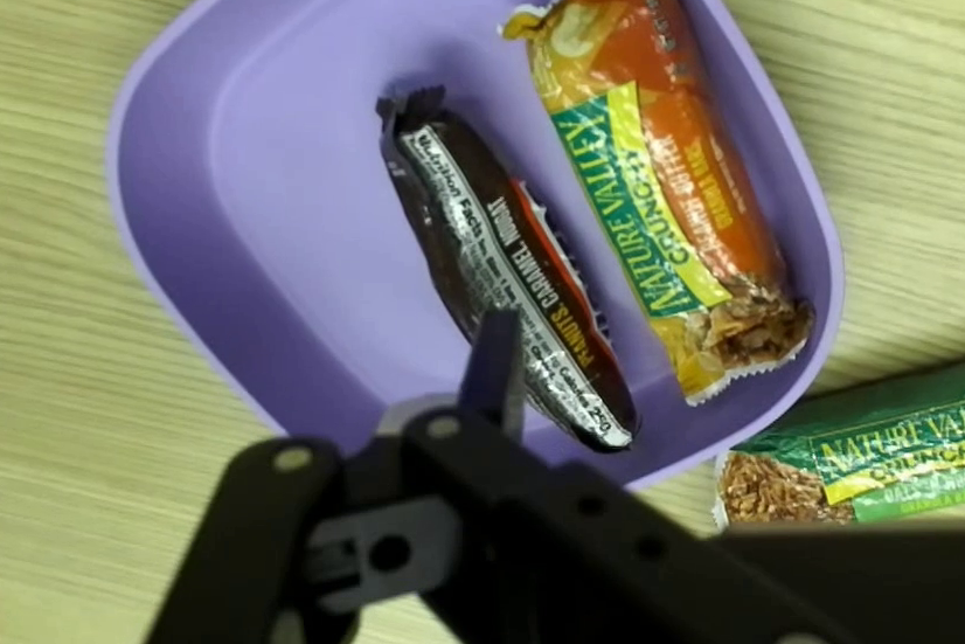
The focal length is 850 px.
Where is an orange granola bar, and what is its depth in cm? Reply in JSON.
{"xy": [666, 171], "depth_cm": 21.6}
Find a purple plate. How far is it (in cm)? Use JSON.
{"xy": [280, 182], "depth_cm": 26.4}
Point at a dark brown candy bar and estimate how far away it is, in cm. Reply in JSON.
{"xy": [502, 264], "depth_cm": 23.9}
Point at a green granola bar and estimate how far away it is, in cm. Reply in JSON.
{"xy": [911, 451], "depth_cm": 25.8}
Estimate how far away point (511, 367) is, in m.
0.133
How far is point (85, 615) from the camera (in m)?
0.368
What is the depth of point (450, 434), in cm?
11.0
